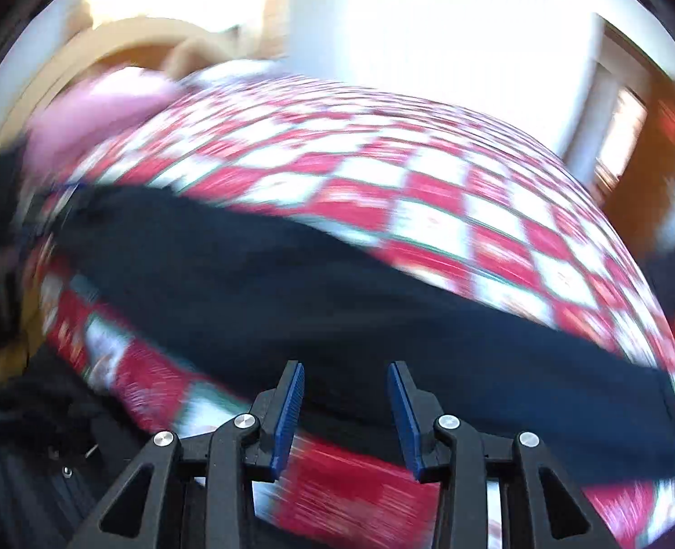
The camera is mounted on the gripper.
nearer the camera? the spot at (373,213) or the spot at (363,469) The spot at (363,469)
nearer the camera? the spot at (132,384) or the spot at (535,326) The spot at (132,384)
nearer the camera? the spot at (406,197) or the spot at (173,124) The spot at (406,197)
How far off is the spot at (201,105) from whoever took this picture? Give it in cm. 74.9 cm
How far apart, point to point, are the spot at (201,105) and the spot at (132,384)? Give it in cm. 94.3 cm
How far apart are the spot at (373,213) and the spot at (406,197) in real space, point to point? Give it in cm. 6.7 cm
